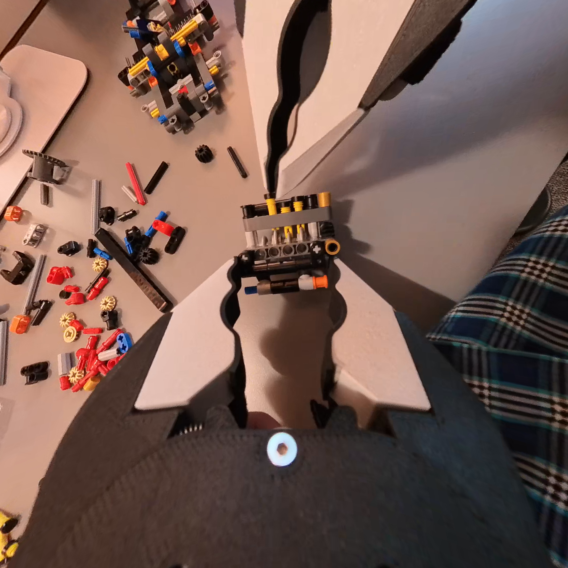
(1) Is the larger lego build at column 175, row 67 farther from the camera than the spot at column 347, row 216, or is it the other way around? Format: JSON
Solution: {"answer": "larger lego build at column 175, row 67"}
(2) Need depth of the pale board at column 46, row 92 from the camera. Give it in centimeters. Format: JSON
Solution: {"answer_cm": 26.6}
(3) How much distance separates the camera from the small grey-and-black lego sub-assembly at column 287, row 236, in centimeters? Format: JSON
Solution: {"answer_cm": 14.6}
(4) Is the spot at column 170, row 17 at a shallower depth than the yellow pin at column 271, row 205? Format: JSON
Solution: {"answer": false}
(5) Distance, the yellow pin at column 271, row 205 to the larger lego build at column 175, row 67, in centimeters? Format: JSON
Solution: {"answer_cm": 18.3}
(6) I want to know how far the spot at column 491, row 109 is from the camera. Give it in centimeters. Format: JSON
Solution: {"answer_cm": 15.3}
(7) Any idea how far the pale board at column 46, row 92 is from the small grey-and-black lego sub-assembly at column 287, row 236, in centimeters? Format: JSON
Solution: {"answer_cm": 34.7}
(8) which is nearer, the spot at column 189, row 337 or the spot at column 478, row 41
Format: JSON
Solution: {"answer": "spot at column 189, row 337"}
